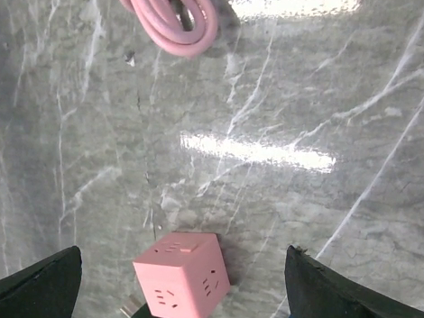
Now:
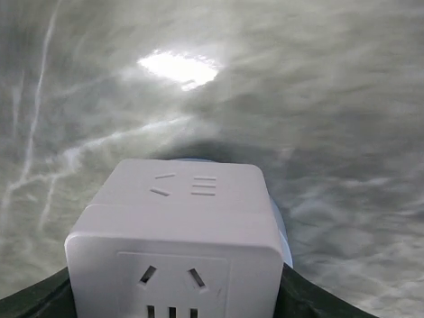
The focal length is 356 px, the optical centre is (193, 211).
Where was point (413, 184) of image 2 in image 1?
[194, 179]
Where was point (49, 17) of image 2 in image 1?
[59, 136]
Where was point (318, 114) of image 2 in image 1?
[149, 155]
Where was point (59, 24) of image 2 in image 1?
[62, 138]
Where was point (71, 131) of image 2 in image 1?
[75, 184]
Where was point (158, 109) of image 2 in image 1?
[100, 166]
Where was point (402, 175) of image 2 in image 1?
[188, 176]
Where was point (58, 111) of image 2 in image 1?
[69, 175]
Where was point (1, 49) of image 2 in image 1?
[47, 152]
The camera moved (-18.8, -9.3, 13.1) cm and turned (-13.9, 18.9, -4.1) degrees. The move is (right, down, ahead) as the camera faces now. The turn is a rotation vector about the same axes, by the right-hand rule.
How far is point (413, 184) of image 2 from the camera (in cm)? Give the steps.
Match in image 1: (194, 179)
Lens distortion: small
Corrected for the turn = (194, 179) rotated by (13.9, -18.9, 4.1) degrees = (74, 79)
Shift in x = 74 - 413 = -339 px
Pixels from centre = 74 - 193 = -119 px
Depth = (focal length · move right - pixels from centre · move ahead) / shift = (356 · (-18.8) - (-119) · 13.1) / (-339) = (-6692.8 - (-1558.9)) / (-339) = -5133.9 / (-339) = 15.1 cm
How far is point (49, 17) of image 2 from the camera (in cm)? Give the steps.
Match in image 1: (59, 136)
Lens distortion: small
Corrected for the turn = (59, 136) rotated by (13.9, -18.9, 4.1) degrees = (-114, -10)
Shift in x = -114 - 49 = -163 px
Pixels from centre = -114 - 193 = -307 px
Depth = (focal length · move right - pixels from centre · move ahead) / shift = (356 · (-18.8) - (-307) · 13.1) / (-163) = (-6692.8 - (-4021.7)) / (-163) = -2671.1 / (-163) = 16.4 cm
